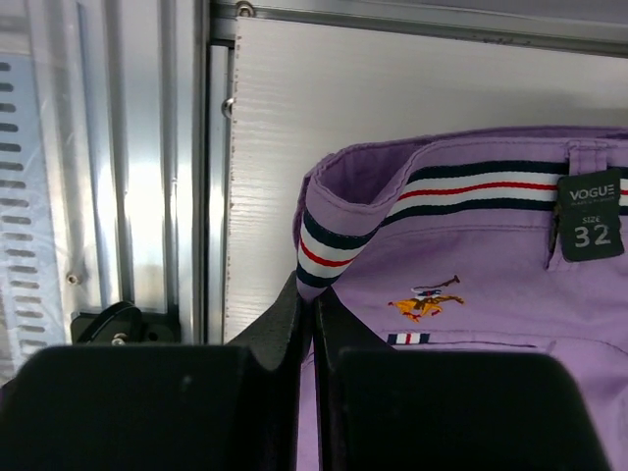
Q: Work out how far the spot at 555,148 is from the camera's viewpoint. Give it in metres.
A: 0.190 metres.
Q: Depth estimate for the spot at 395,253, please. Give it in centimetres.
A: 20.2 centimetres.
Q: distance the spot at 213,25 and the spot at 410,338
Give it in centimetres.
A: 21.2 centimetres.
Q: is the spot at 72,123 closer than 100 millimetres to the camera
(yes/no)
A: No.
